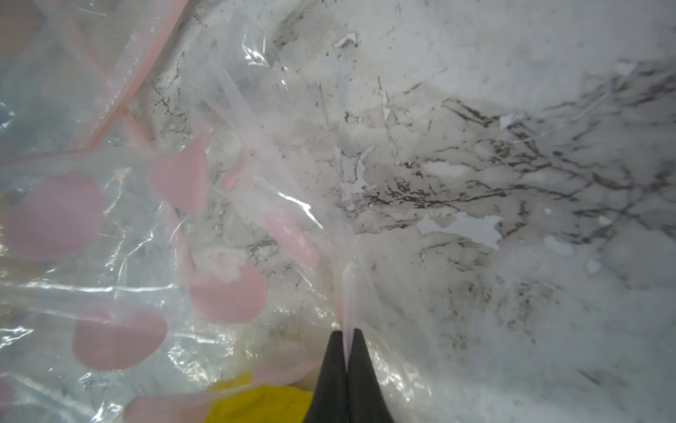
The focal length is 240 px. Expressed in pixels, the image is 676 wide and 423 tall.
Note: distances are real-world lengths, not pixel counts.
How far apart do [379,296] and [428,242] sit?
3.4 cm

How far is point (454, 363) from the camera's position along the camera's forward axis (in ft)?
0.339

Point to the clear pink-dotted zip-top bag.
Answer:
(110, 238)

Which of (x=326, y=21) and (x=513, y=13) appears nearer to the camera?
(x=513, y=13)

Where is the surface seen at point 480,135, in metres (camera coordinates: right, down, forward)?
(0.059, -0.029, 0.099)

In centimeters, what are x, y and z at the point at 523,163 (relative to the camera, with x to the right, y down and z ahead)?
(7.4, -1.7, 9.4)

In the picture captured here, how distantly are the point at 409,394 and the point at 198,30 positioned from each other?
0.740ft

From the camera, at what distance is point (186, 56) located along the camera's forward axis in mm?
153

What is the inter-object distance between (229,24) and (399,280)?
16.8 centimetres

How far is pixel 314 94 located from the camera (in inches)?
4.88

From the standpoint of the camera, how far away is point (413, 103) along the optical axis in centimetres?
10.8

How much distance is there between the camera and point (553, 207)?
9.1 cm

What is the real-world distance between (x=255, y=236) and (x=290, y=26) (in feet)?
0.358

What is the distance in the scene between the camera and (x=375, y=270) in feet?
0.375

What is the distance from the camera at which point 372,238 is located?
115mm

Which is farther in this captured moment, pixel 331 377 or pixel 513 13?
pixel 513 13

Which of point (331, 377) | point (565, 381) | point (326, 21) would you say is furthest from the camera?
point (326, 21)

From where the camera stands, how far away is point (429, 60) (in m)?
0.106
